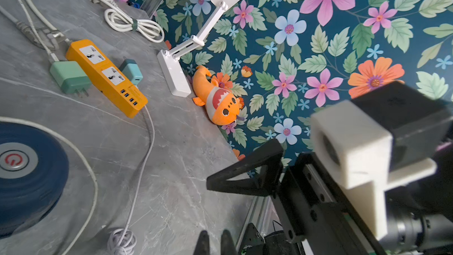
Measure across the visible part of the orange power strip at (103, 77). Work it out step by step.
Actual size ≈ 5.4 cm
Edges: (96, 86), (115, 66)
Size in pixels = √((115 - 96)² + (86 - 66)²) = 28 px
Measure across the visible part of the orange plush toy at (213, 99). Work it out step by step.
Actual size ≈ 19.2 cm
Edges: (192, 80), (236, 119)
Size in pixels = √((236 - 192)² + (119 - 80)²) = 59 px
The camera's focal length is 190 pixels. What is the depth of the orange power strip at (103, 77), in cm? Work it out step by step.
Depth = focal length · actual size / size in pixels = 190 · 5.4 / 28 = 36.6 cm
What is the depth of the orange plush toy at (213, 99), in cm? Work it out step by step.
Depth = focal length · actual size / size in pixels = 190 · 19.2 / 59 = 61.8 cm
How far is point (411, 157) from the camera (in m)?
0.092
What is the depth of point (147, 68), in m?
0.524
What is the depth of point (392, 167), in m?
0.093
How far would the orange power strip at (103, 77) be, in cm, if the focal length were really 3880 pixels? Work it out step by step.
Depth = focal length · actual size / size in pixels = 3880 · 5.4 / 28 = 748.3 cm
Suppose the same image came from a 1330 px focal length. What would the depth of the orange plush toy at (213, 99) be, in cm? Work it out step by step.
Depth = focal length · actual size / size in pixels = 1330 · 19.2 / 59 = 432.8 cm
